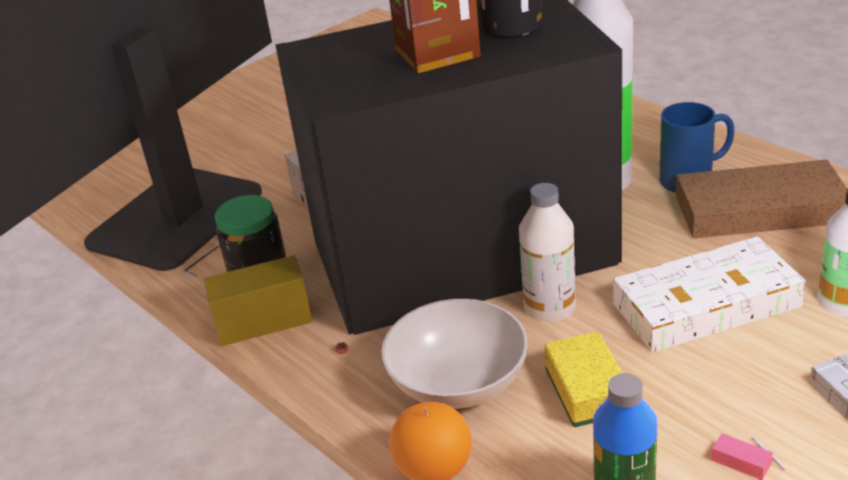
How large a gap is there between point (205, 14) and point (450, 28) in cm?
47.2

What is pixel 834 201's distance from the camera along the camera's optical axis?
129.1 cm

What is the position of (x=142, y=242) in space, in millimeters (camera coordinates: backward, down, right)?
(-1426, 3, -383)

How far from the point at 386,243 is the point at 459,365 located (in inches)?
6.24

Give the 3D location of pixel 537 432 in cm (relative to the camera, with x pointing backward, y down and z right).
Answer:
(-107.6, 19.7, 11.6)

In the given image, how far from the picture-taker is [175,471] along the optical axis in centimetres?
216.2

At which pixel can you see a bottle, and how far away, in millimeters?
(547, 257), 1163 millimeters

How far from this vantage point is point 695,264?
3.979 feet

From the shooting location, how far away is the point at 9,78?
3.885 feet

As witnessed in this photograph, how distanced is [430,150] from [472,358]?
0.779 feet

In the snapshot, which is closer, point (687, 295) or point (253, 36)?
point (687, 295)

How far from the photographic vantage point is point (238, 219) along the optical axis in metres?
1.280

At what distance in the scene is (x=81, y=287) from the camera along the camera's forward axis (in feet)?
8.974

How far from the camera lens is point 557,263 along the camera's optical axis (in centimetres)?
116.9

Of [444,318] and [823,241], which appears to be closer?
[444,318]

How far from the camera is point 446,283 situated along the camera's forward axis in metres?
1.231

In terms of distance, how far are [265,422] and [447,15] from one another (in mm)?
1352

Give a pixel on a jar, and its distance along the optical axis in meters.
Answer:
(248, 232), 1.274 meters

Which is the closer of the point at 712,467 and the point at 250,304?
the point at 712,467
